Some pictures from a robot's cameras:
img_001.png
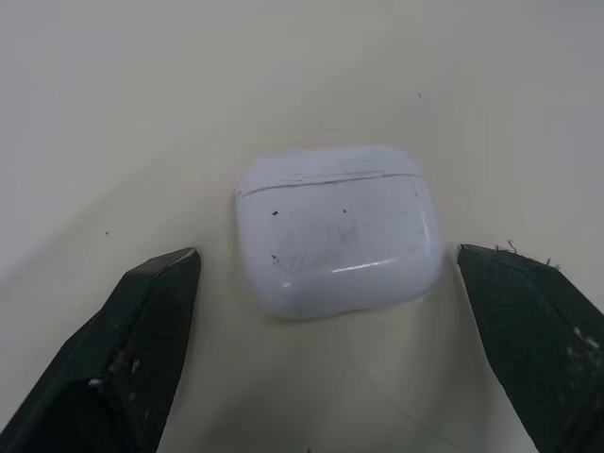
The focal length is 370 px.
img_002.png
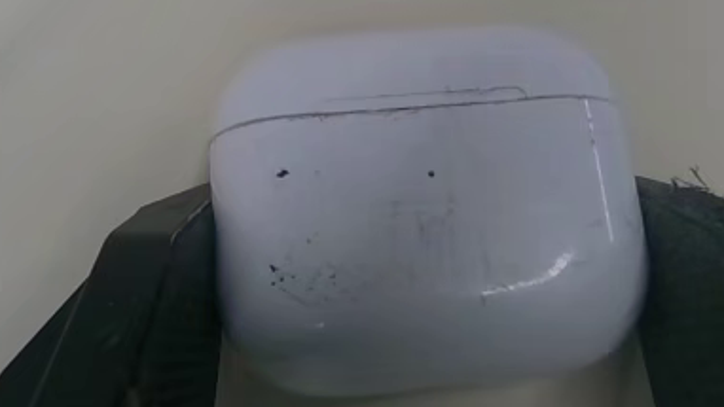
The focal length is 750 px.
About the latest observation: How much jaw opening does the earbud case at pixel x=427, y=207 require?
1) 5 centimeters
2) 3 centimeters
1) 5 centimeters
